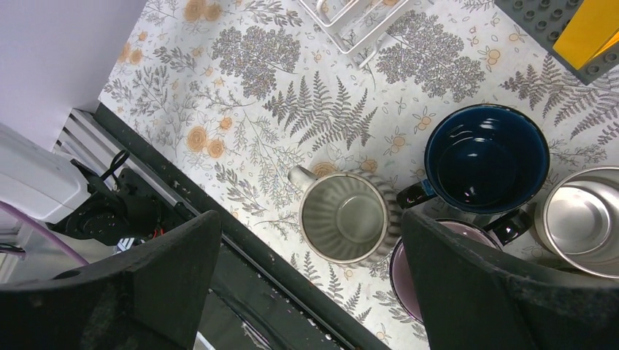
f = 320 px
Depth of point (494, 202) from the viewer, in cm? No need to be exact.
31 cm
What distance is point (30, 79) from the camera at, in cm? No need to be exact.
53 cm
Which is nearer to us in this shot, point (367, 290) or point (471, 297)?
Point (471, 297)
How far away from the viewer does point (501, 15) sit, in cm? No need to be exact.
33 cm
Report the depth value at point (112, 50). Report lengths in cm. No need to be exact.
60 cm
